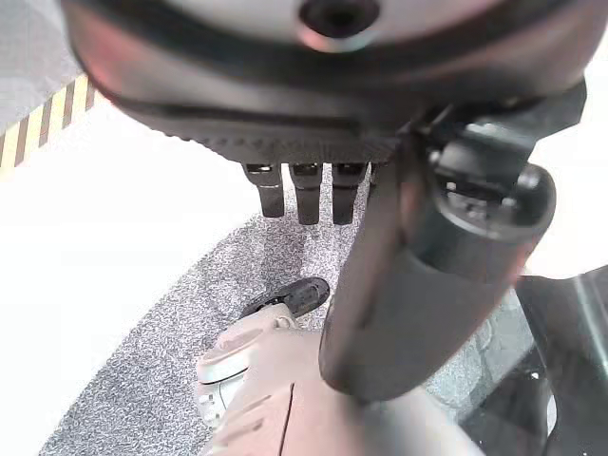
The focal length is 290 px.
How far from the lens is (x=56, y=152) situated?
1.813 feet

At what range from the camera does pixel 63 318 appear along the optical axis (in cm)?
51.6

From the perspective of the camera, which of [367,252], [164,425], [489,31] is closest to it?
[489,31]

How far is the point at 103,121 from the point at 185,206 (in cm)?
23.8

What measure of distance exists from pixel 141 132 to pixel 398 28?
0.682m

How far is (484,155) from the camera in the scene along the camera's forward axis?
54mm

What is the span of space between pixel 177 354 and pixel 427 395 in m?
0.525

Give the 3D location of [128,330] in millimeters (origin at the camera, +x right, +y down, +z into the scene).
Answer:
(-348, 165, 531)

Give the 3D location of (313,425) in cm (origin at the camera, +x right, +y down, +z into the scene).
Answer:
(-0.2, 8.4, 13.2)

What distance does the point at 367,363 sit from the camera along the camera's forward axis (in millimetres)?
87

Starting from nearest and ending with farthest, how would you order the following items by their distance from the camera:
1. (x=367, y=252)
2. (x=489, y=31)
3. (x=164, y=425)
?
(x=489, y=31) → (x=367, y=252) → (x=164, y=425)

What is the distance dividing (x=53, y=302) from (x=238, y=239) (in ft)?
1.120

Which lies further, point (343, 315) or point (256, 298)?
point (256, 298)

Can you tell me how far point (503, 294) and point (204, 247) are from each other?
1.887 ft

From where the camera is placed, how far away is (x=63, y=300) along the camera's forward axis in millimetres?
520

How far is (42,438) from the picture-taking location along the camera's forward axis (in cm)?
46.9

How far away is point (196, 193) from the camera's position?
58.5 centimetres

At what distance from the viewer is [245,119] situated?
5.8 centimetres

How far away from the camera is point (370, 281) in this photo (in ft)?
0.232

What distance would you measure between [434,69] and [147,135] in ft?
2.216

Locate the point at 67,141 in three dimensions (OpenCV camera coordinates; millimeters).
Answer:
(-488, -193, 559)

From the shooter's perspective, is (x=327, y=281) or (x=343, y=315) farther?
(x=327, y=281)

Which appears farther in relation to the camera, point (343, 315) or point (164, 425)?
point (164, 425)
